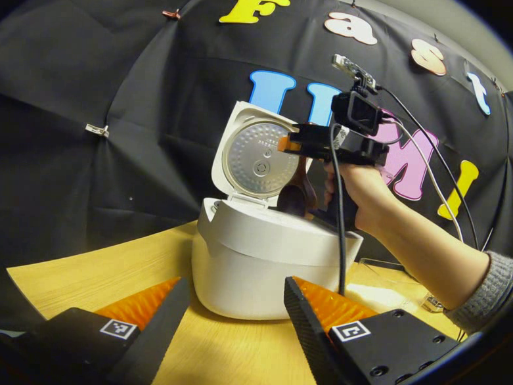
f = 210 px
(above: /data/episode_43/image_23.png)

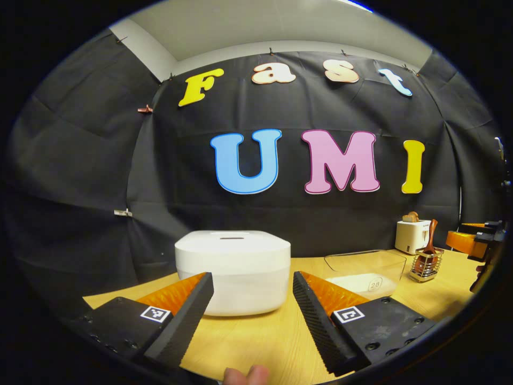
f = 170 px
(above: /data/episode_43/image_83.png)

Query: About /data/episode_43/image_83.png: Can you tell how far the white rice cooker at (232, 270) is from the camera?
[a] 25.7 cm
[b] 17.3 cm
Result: a
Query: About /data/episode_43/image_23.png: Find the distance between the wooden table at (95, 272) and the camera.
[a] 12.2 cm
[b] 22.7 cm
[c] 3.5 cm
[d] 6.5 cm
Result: b
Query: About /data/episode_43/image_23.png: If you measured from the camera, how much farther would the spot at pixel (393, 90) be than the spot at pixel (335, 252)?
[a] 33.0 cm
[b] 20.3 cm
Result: a
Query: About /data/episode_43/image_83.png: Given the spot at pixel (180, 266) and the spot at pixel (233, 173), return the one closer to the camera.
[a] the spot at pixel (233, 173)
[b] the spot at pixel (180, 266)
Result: b
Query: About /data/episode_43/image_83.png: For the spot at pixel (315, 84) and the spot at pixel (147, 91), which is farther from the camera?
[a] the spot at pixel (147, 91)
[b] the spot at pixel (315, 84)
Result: a
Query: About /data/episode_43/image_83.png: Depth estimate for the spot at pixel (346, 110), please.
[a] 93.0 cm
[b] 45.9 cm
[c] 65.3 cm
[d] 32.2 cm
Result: c
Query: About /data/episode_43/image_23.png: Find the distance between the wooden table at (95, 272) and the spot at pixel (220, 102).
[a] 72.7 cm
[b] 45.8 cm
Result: a
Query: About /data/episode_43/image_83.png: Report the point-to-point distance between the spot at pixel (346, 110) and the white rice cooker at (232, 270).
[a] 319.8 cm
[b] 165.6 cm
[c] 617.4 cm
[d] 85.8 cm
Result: d
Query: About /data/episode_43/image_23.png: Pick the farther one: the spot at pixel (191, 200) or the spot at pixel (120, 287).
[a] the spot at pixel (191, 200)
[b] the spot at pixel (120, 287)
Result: a
